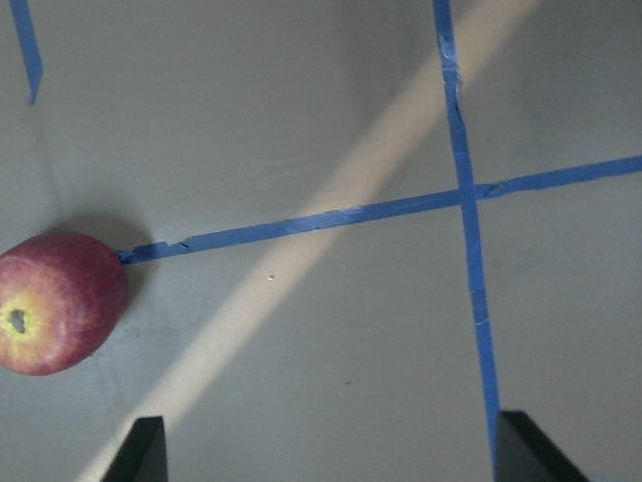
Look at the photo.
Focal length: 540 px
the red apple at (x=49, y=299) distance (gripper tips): 17.6 cm
